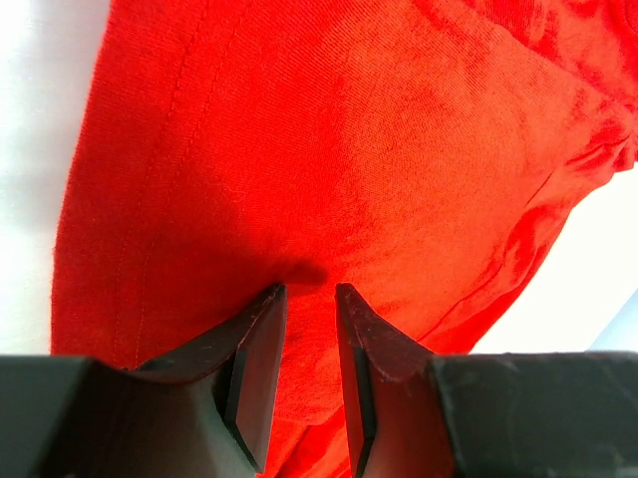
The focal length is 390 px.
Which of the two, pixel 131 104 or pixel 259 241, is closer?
pixel 131 104

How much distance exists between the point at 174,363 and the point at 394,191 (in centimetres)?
10.2

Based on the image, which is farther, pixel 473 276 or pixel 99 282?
pixel 473 276

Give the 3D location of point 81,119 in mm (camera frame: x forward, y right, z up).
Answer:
(80, -50, 26)

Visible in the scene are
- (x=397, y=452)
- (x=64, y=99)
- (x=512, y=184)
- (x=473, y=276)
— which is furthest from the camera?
(x=473, y=276)

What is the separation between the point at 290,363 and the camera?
171 mm

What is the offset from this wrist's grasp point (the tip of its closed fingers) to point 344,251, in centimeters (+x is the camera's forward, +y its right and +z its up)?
(0.0, 1.5, 1.4)

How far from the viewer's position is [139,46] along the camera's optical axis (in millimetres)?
80

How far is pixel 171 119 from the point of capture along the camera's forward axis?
0.092 metres

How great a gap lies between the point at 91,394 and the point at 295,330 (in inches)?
5.07

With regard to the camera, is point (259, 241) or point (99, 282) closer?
point (99, 282)

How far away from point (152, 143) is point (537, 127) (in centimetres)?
16.7

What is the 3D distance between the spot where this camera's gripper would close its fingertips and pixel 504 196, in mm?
115

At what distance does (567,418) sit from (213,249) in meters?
0.103

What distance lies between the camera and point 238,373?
0.076m

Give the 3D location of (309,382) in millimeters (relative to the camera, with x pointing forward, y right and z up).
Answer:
(183, -6, -65)

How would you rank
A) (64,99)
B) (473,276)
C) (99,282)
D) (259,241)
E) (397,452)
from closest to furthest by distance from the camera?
1. (397,452)
2. (64,99)
3. (99,282)
4. (259,241)
5. (473,276)

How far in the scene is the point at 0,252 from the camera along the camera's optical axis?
0.278 ft

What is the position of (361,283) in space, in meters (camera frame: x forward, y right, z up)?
(0.168, 0.017, -0.017)

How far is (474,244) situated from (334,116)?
120mm

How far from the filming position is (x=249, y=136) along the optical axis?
0.106 m

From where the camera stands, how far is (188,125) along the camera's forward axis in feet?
0.312

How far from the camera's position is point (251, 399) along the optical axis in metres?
0.089

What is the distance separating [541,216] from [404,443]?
0.231 meters

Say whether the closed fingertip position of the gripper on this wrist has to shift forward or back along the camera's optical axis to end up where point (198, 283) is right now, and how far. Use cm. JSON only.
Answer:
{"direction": "back", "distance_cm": 2.6}

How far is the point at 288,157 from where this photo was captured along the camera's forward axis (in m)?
0.116

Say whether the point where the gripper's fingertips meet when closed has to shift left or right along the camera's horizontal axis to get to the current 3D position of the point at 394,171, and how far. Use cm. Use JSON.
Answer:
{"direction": "right", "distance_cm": 3.2}
